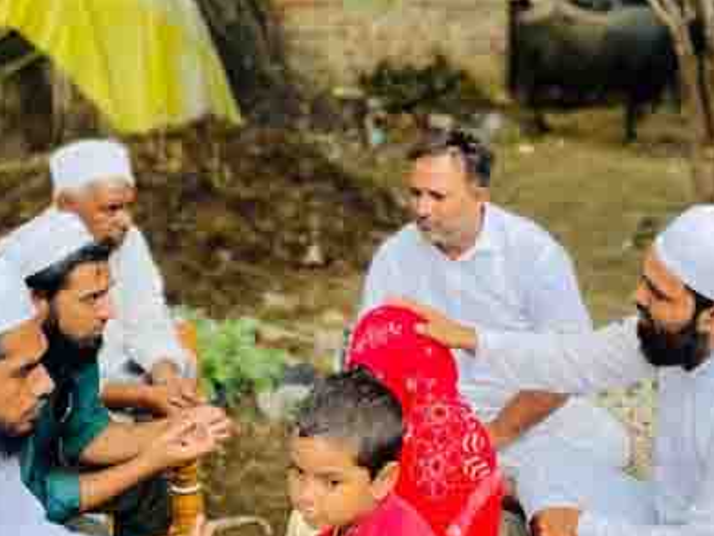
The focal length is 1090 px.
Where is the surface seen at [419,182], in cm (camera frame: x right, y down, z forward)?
(19, -26, 334)

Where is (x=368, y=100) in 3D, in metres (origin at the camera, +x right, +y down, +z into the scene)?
(0.10, -1.69, 11.15)

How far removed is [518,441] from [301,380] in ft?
5.71

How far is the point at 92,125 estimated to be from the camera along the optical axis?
9112 mm

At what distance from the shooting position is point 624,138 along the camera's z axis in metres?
11.0

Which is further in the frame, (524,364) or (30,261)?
(524,364)

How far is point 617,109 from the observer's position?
12.5 meters

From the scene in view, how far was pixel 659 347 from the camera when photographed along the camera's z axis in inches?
103

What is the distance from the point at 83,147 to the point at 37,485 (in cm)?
122

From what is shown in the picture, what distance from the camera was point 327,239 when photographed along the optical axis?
7.17 metres

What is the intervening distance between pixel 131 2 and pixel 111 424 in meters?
5.43

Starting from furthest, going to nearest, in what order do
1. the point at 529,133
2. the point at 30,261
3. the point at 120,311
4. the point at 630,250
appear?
the point at 529,133 > the point at 630,250 > the point at 120,311 > the point at 30,261

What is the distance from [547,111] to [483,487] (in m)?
9.56

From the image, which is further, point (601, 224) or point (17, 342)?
point (601, 224)

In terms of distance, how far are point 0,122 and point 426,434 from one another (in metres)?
7.29

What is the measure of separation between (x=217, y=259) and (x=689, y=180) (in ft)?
14.5

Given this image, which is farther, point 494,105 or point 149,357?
point 494,105

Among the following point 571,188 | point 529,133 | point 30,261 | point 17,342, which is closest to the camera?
point 17,342

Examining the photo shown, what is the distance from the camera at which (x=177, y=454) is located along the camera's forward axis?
2.85 m

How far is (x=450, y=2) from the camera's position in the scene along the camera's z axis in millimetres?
11175

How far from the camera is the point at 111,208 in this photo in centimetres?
347

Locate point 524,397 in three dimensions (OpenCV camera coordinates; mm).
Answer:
(506, 394, 3317)

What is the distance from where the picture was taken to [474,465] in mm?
2631
